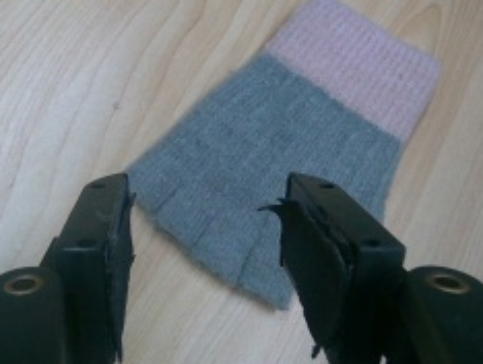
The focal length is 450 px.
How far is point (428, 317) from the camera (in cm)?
6.6
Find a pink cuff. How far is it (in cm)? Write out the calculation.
Location: (368, 69)
Opposite edges: (290, 22), (426, 104)
Size in pixels = √((426 - 290)² + (104 - 22)²) = 159 px
Real size ≈ 8.4 cm
Distance = focal length · real size / size in pixels = 450 · 8.4 / 159 = 23.8 cm
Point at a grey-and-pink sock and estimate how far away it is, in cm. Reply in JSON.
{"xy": [314, 110], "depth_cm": 22.7}
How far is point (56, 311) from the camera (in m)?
0.069
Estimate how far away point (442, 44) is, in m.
0.258
